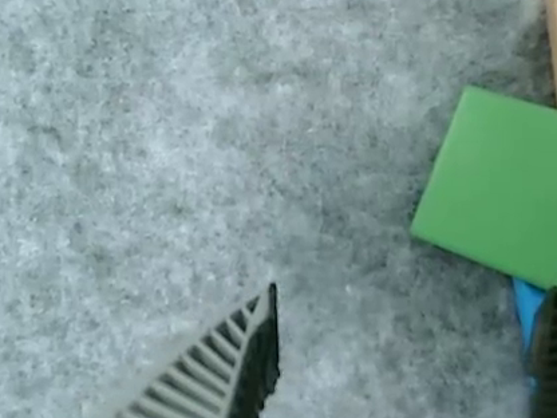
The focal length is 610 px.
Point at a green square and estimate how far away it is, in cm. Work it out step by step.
Position in the image: (521, 186)
Edge pixels: (485, 265), (549, 107)
Span in pixels = sqrt((549 - 485)^2 + (265 - 107)^2) = 170 px
Real span: about 3.5 cm
Distance = focal length * real span / span in pixels = 610 * 3.5 / 170 = 12.6 cm
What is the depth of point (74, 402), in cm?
15.0
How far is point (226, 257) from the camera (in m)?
0.144
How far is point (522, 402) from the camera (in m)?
0.141
